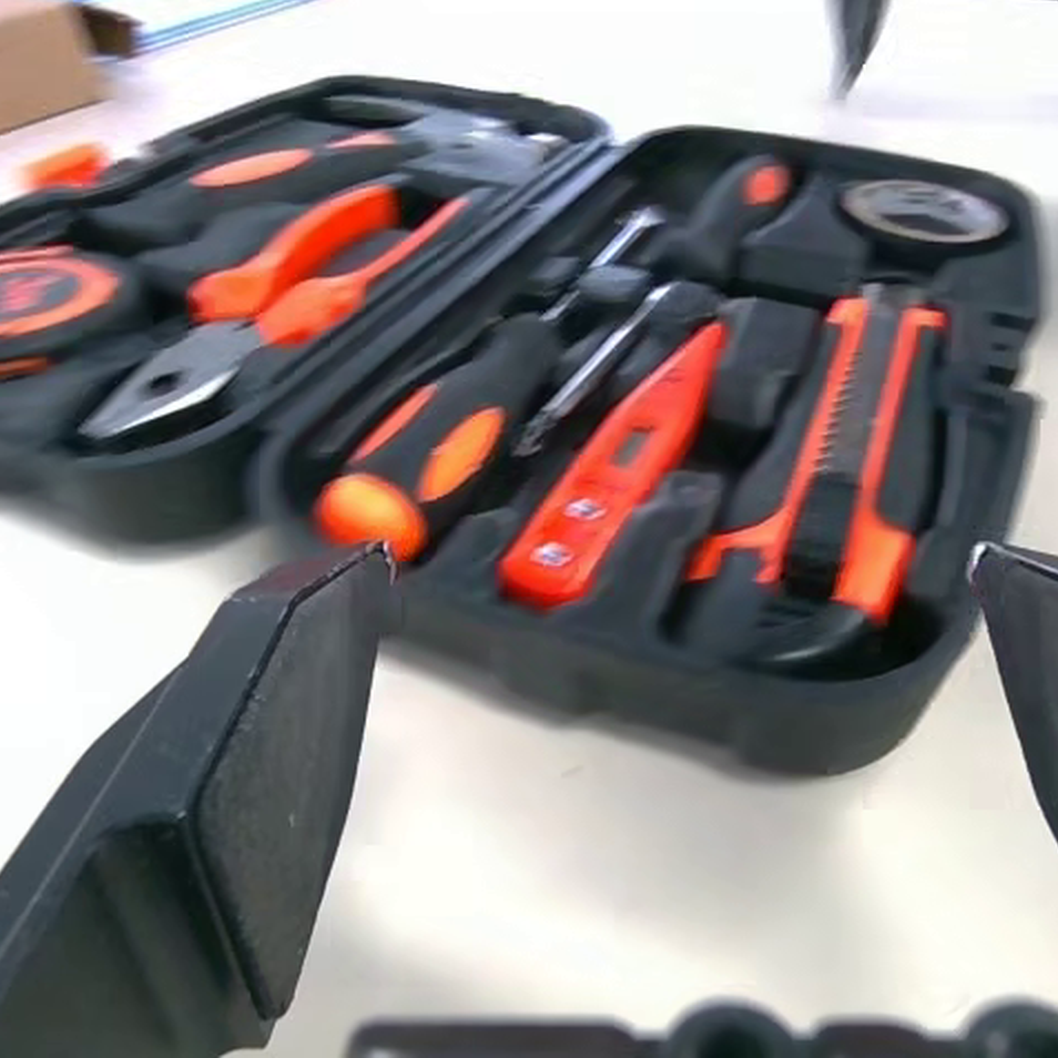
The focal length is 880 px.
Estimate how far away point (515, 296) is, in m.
0.243
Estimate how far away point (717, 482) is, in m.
0.181
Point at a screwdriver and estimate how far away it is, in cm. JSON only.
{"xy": [409, 480], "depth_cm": 17.7}
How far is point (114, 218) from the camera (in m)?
0.272
